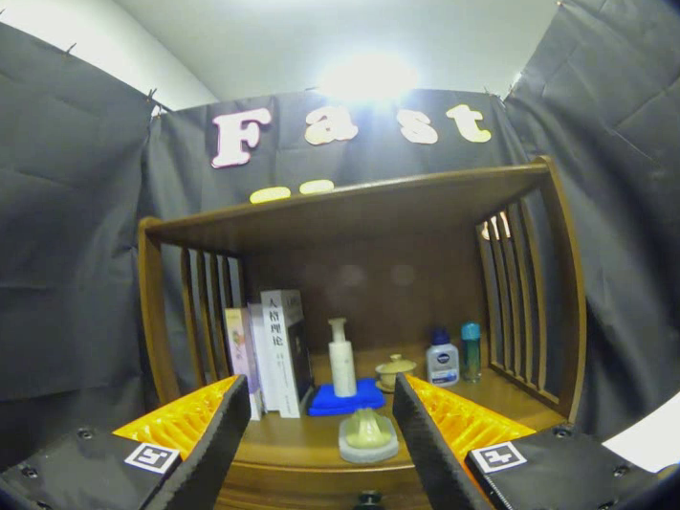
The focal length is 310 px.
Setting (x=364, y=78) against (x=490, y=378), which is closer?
(x=490, y=378)

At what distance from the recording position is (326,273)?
68.0 centimetres

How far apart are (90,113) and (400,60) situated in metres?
2.374

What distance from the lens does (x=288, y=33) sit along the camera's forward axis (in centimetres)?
174.6

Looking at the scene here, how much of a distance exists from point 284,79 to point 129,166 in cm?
195.4

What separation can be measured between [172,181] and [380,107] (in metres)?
1.034

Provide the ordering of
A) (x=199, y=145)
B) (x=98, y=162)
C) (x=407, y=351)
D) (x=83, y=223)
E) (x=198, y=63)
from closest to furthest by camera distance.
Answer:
(x=407, y=351)
(x=83, y=223)
(x=98, y=162)
(x=199, y=145)
(x=198, y=63)

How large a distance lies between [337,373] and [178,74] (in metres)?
2.502

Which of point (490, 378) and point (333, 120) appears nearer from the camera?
point (490, 378)

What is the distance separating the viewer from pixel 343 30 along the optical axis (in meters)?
1.765

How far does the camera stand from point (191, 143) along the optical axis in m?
1.218

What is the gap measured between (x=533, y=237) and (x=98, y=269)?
1095 mm

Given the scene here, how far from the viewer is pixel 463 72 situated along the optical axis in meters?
2.139

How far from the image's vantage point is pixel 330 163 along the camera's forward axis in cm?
130.7

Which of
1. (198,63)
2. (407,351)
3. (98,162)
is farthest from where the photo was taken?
(198,63)

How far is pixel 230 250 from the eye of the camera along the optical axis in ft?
1.931

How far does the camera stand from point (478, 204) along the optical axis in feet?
1.507

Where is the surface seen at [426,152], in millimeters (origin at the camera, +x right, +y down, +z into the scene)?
(401, -540, 1340)

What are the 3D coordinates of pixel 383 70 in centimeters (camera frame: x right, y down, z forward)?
(40.3, -184.7, 227.1)

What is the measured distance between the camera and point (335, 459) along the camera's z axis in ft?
1.044

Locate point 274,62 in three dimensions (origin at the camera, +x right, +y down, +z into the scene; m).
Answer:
(-0.522, -1.839, 2.100)

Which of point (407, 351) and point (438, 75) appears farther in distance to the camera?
point (438, 75)

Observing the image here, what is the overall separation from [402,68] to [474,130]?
4.713 feet
